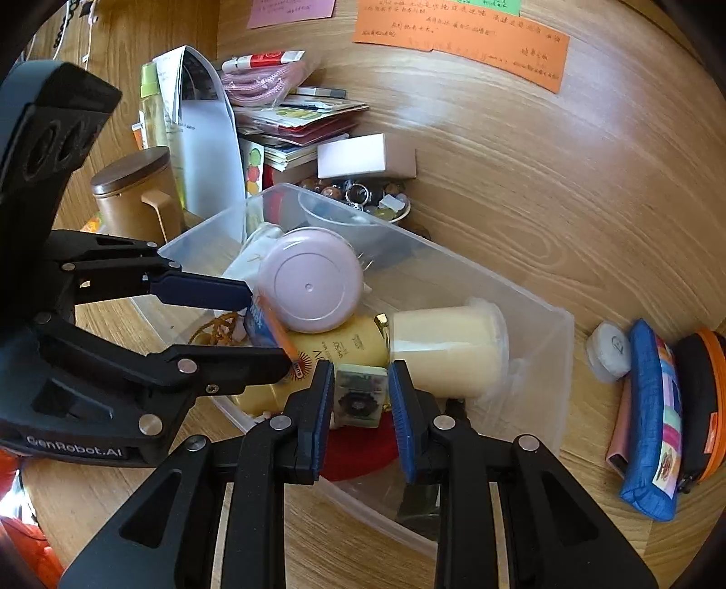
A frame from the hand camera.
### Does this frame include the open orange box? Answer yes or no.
no

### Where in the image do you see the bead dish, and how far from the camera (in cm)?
363,199, 24.1 centimetres

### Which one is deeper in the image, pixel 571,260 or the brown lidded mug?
pixel 571,260

